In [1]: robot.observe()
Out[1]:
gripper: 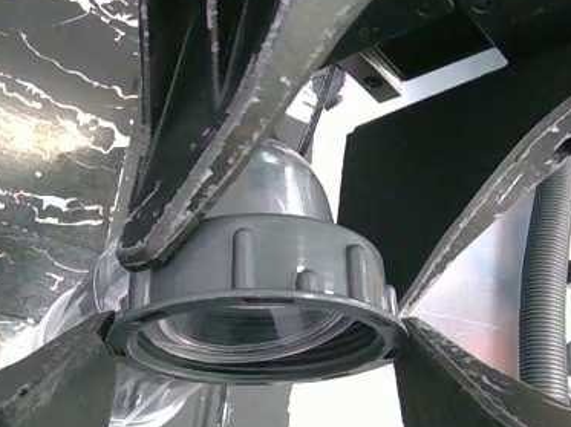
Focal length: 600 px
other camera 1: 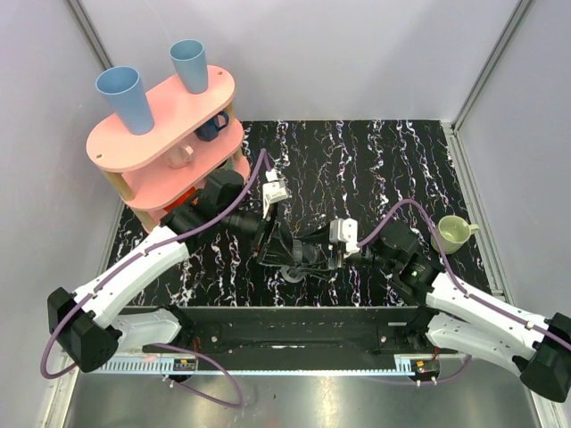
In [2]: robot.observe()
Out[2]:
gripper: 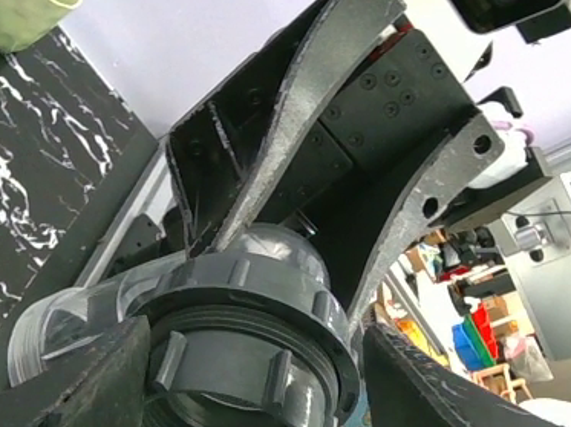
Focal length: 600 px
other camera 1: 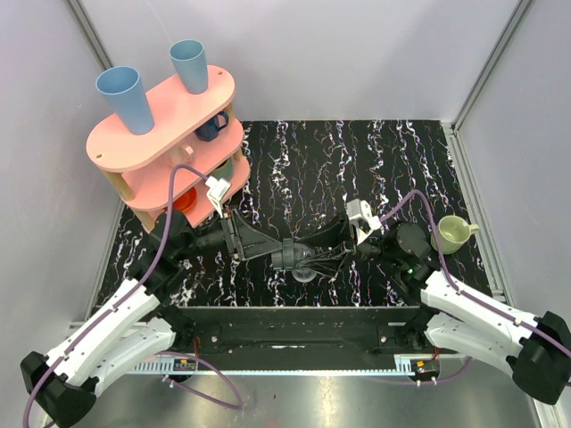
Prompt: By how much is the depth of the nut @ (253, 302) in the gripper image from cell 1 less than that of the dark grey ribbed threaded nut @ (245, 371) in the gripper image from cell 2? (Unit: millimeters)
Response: 29 mm

